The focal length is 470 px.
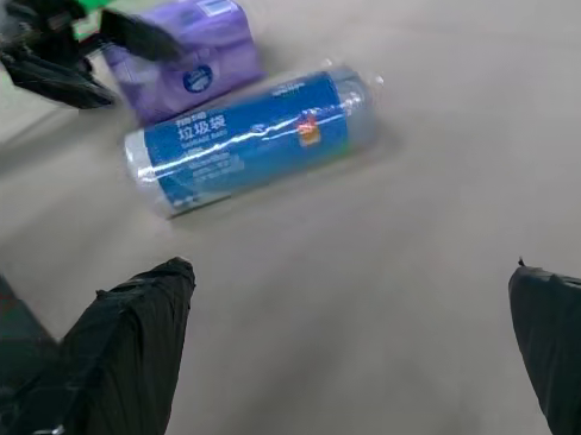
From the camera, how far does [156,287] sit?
8.5 centimetres

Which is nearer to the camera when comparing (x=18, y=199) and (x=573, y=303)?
(x=573, y=303)

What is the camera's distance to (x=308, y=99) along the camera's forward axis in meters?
0.28

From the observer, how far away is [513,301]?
0.324ft

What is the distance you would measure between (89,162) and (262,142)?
18.7cm

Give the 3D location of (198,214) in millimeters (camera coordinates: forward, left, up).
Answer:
(306, 59, 1)

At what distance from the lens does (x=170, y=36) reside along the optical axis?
13.96 inches

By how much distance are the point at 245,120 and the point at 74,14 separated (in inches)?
6.76

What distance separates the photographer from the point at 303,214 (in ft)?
0.92

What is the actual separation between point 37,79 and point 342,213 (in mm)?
217

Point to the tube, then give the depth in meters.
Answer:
(249,136), 0.278 meters

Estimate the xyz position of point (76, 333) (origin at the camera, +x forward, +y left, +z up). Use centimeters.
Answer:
(6.7, 3.1, -1.7)

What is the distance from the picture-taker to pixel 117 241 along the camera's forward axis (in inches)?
12.13

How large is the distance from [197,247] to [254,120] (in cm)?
8.3

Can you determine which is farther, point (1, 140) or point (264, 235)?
point (1, 140)

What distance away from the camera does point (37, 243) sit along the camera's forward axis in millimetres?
332

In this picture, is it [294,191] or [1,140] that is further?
[1,140]

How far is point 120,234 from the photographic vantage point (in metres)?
0.31
